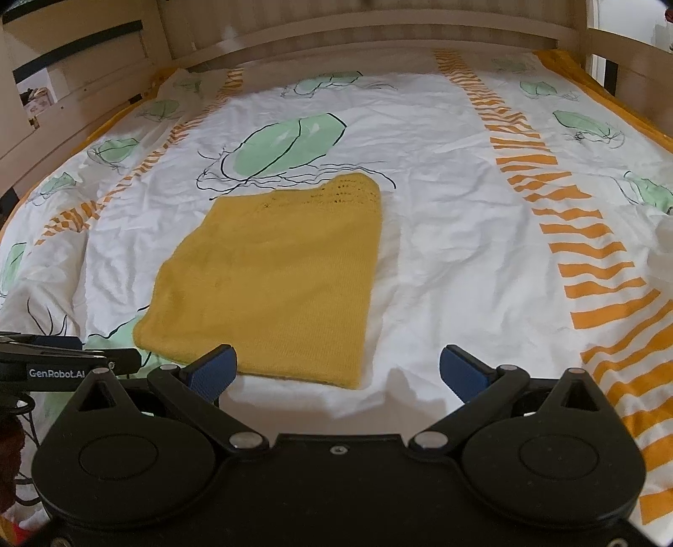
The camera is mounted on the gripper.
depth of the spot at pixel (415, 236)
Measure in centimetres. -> 28.8 cm.
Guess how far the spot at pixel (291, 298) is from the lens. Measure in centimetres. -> 22.7 cm.
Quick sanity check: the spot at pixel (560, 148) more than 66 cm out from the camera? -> No.
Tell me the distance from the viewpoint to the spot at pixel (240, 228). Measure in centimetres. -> 30.6 cm.
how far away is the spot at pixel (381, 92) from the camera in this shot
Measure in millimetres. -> 663 mm.
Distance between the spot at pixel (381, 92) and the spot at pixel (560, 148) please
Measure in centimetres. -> 45.5 cm.
